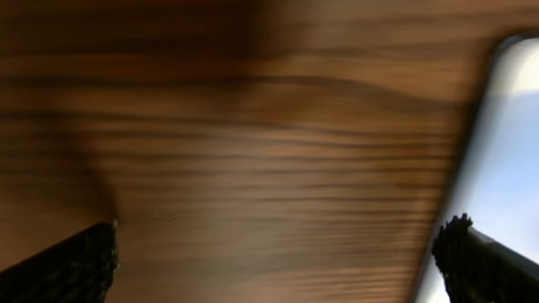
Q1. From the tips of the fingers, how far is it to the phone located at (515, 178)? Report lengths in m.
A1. Approximately 0.09 meters.

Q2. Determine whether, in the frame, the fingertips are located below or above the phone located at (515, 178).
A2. Below.

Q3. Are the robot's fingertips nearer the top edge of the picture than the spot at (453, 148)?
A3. No.

